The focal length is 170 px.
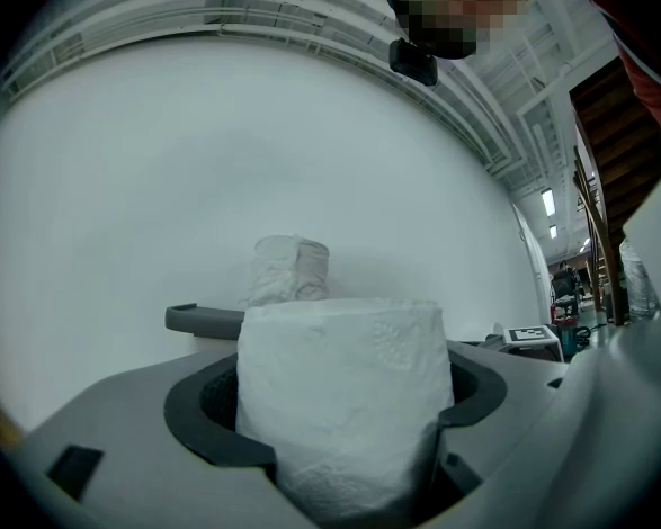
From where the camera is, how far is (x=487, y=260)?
628 mm

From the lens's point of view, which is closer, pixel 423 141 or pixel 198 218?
pixel 198 218

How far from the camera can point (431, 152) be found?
72.2 centimetres

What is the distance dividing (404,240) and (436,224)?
7.85 inches

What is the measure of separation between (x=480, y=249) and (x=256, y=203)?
89.4 cm

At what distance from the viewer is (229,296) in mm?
241

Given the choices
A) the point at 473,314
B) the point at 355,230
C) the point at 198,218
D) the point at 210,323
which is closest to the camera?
the point at 210,323

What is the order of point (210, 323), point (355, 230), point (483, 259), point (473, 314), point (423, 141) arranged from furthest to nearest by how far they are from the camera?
point (423, 141)
point (483, 259)
point (473, 314)
point (355, 230)
point (210, 323)

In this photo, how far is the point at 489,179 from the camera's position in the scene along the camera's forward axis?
1.285m

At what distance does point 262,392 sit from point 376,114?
3.182 ft

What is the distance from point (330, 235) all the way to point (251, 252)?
5.97 inches

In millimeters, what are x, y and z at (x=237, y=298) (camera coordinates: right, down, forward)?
(-144, 53, 244)

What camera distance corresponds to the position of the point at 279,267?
0.180 meters

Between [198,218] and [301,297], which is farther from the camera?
[198,218]

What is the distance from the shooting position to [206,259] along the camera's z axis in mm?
241

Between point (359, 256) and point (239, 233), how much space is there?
0.766 ft

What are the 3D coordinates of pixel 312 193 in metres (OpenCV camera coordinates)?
(-0.040, -0.155, 0.350)

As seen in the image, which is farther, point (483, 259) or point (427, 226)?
point (483, 259)

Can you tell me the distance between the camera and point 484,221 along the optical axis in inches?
30.09

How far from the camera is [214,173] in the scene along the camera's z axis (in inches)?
10.99

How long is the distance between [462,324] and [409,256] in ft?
0.979

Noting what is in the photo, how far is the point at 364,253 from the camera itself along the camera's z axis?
35.6cm

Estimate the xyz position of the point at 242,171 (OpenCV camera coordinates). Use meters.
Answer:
(-0.182, -0.189, 0.303)
